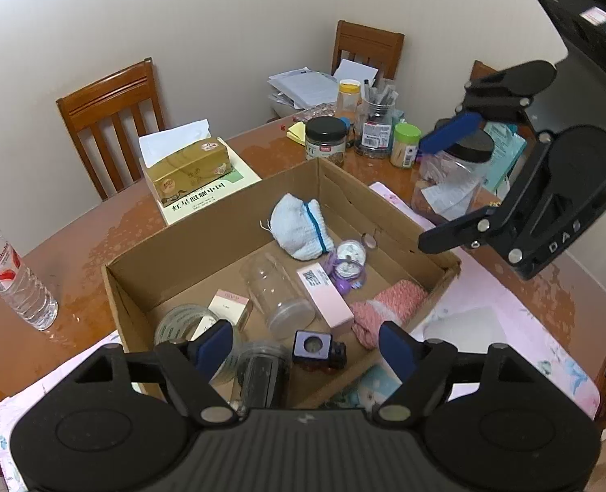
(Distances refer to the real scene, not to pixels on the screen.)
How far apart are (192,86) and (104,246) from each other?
90.8 centimetres

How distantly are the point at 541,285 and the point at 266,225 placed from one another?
42.0 cm

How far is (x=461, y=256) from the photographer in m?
0.39

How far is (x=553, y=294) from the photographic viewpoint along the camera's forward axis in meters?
0.34

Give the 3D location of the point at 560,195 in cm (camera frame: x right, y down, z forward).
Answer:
(11.2, -2.3, 9.4)

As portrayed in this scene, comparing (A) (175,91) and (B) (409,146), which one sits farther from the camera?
(A) (175,91)

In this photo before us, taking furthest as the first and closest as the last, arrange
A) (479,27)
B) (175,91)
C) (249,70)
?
(249,70) → (175,91) → (479,27)

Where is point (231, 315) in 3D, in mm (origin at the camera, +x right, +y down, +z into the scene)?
(-77, 76, 315)

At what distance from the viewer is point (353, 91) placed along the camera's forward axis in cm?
58.6

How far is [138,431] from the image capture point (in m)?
0.05

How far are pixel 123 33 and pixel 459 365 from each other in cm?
122.8

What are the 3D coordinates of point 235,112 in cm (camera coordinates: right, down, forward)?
(-30.5, -60.7, 124.5)

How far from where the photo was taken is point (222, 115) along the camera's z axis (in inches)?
48.04

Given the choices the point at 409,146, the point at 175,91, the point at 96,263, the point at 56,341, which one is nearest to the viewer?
the point at 56,341

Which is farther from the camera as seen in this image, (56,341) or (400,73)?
(400,73)

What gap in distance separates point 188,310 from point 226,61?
115.8 cm

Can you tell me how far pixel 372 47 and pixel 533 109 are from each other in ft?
4.14

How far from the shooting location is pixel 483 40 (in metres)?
0.72

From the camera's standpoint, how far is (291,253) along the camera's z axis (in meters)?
0.37

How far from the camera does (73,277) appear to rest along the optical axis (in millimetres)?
381

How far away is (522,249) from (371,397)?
195 mm

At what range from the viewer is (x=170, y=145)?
17.47 inches
